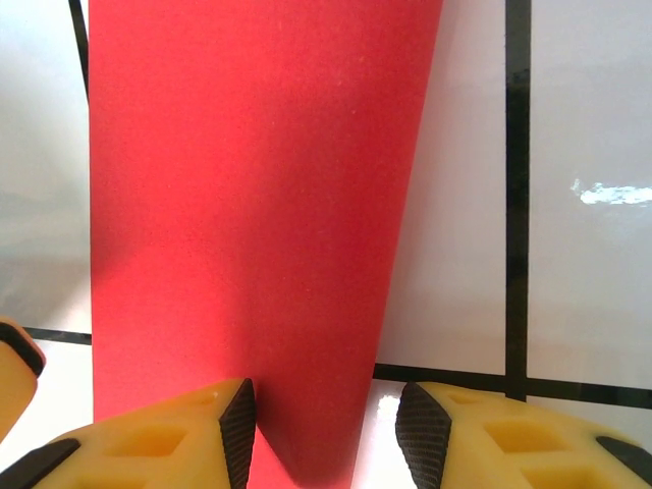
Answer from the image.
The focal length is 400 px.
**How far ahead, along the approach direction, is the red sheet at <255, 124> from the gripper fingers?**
18 mm forward.

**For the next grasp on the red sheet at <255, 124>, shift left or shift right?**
Should be left.

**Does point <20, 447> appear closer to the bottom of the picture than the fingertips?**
Yes.

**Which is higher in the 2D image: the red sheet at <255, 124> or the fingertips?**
In the 2D image, the red sheet at <255, 124> appears higher than the fingertips.

